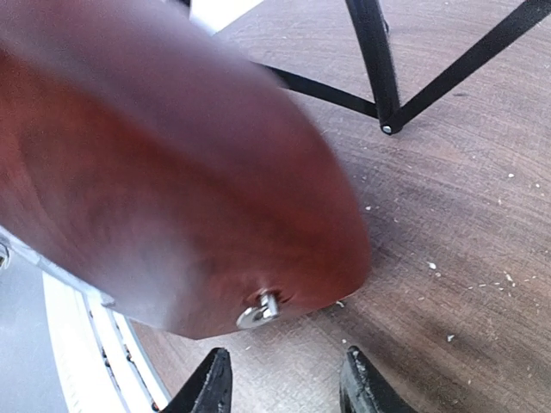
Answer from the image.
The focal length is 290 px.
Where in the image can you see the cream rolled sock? not in the image
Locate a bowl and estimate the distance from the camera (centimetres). not in view
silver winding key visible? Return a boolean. true
